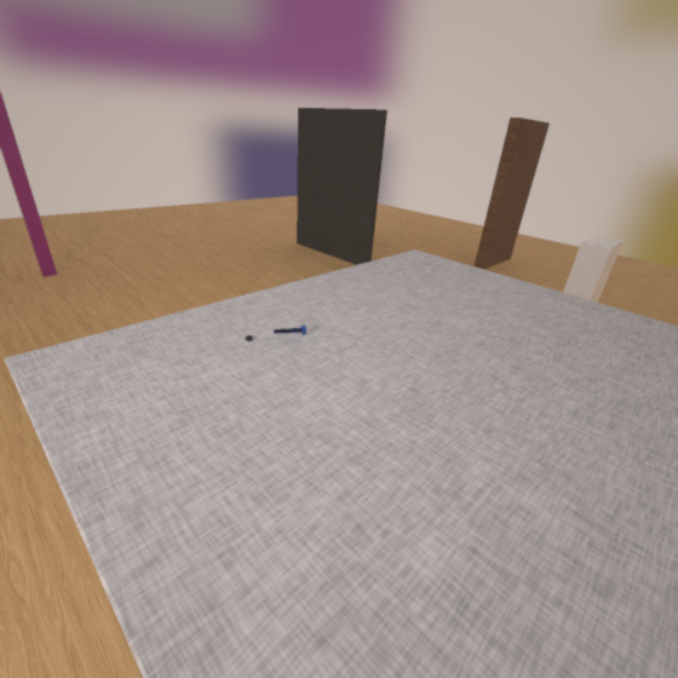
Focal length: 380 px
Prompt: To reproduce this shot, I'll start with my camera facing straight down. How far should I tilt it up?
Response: 61 degrees.

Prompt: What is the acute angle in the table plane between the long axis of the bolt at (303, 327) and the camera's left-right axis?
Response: 13 degrees.

